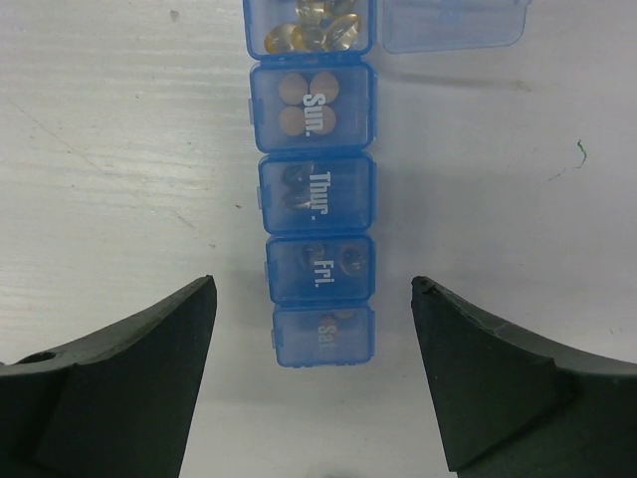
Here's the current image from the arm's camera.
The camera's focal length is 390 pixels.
Looking through the camera, the spot at <95, 399> is about 6.9 cm away.
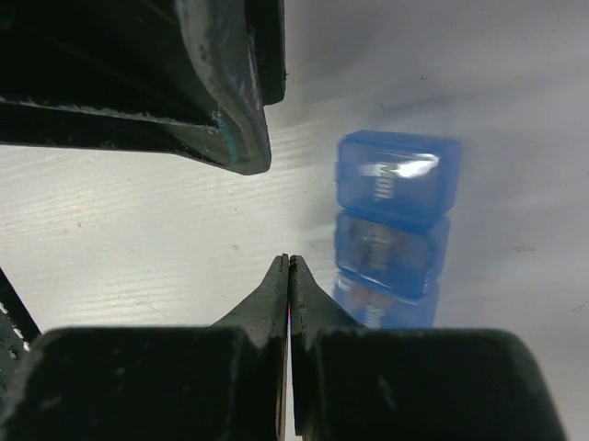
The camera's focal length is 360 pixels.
Looking through the camera, the spot at <294, 134> is about 14.4 cm away.
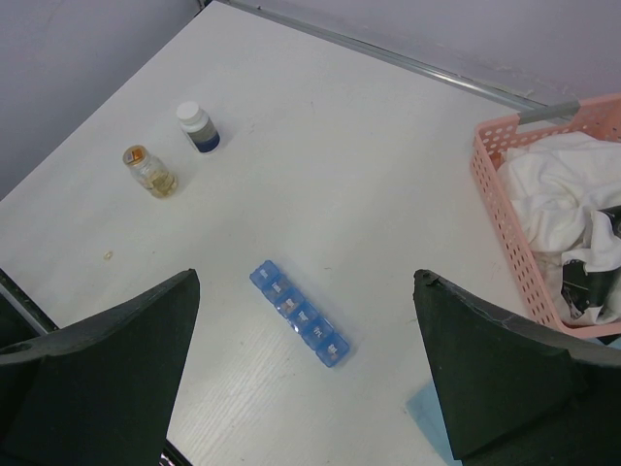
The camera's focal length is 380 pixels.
Looking through the camera, the spot at <49, 150> is about 78.0 cm away.
